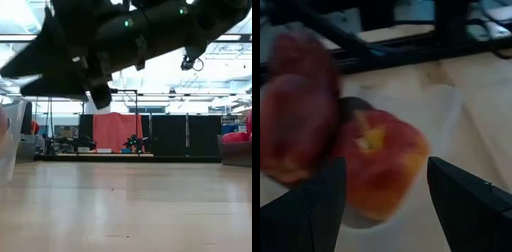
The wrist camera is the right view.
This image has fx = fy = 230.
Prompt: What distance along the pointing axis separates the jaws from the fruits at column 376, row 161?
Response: Approx. 1.2 inches.

